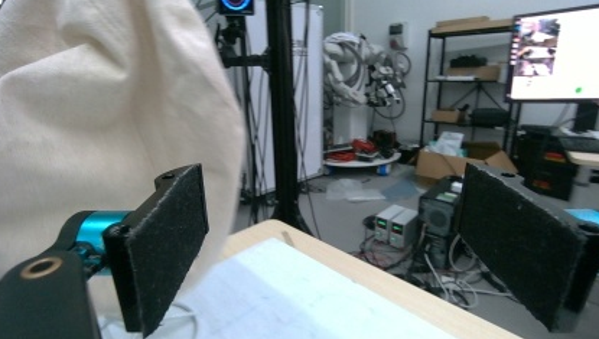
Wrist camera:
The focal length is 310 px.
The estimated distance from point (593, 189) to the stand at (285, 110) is one hundred forty-four centimetres.
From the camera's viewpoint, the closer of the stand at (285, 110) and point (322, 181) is the stand at (285, 110).
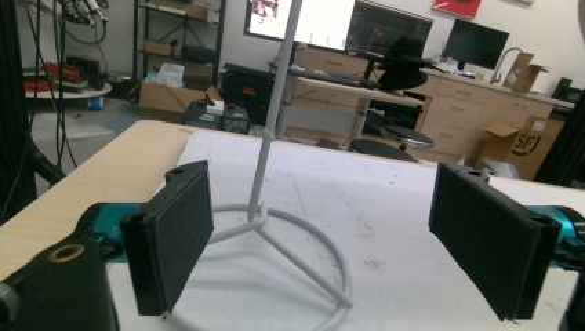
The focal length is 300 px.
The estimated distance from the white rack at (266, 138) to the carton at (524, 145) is three hundred sixteen centimetres.
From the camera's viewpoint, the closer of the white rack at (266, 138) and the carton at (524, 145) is the white rack.
